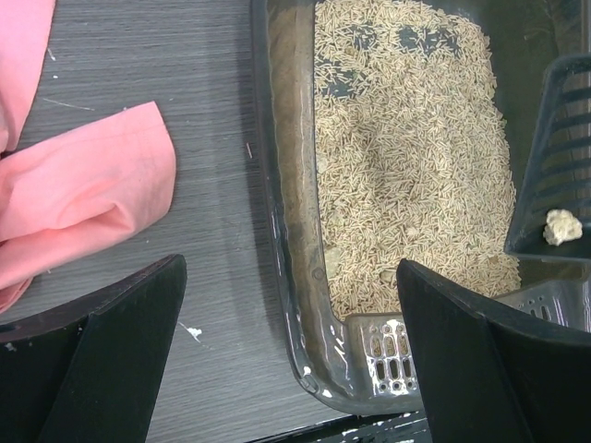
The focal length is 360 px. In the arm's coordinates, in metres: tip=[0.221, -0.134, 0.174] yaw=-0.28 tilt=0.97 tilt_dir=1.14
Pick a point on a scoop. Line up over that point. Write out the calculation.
Scoop: pixel (554, 166)
Going straight down, the gripper lands at: (252, 256)
Error right in the picture ≈ 0.114 m
Error up in the picture ≈ 0.043 m
Picture right, in the arm's axes = (cos(yaw), sin(yaw)) = (cos(-0.28), sin(-0.28)) = (0.961, -0.276)
Picture up, in the arm's axes = (-sin(yaw), cos(yaw)) = (0.276, 0.961)
Move = error right * picture right + error up * picture up = 0.114 * (0.961, -0.276) + 0.043 * (0.276, 0.961) = (0.121, 0.010) m
Goal = tip + move = (0.221, -0.134) + (0.121, 0.010) = (0.342, -0.124) m
Distance to move = sqrt(0.121^2 + 0.010^2) = 0.121 m
Lined up to begin with (within 0.02 m)? 0.121 >= 0.02, so no
